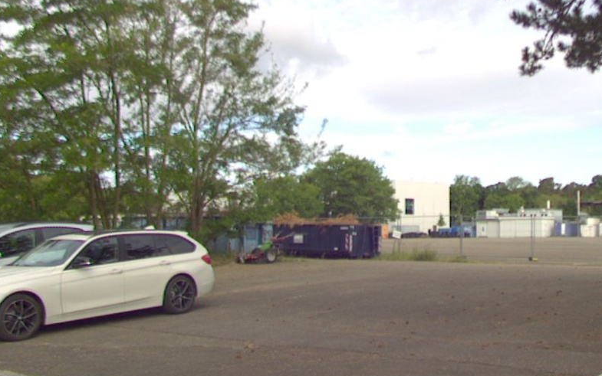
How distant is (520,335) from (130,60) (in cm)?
1460

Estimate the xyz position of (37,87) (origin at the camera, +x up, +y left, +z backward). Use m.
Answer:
(2.62, 7.07, -21.71)

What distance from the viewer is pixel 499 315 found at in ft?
37.9

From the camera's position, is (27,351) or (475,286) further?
(475,286)

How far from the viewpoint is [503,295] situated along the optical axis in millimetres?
14019

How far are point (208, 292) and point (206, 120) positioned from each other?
624 inches

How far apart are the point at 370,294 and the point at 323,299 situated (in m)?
1.02

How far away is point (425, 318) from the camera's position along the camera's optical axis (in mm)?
11654

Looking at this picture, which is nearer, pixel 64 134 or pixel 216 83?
pixel 64 134

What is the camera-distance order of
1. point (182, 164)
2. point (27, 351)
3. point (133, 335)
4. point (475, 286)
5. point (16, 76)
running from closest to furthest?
point (27, 351) → point (133, 335) → point (475, 286) → point (16, 76) → point (182, 164)

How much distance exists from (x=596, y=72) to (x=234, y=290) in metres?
9.29

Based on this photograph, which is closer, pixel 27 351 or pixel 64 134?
pixel 27 351

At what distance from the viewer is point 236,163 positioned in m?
24.1

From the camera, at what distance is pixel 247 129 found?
2460 cm

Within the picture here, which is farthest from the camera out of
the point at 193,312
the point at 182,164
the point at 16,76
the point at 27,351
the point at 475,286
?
the point at 182,164

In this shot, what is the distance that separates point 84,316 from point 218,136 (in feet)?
46.9

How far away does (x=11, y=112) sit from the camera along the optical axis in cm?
2293

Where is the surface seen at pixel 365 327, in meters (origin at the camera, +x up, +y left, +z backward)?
(-1.96, -0.94, -10.95)

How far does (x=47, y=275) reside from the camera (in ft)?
37.4

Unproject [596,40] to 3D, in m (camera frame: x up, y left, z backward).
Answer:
(2.21, -4.55, -11.48)

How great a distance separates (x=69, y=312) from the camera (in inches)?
455

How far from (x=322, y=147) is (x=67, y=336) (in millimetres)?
15216

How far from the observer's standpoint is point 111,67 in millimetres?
21018
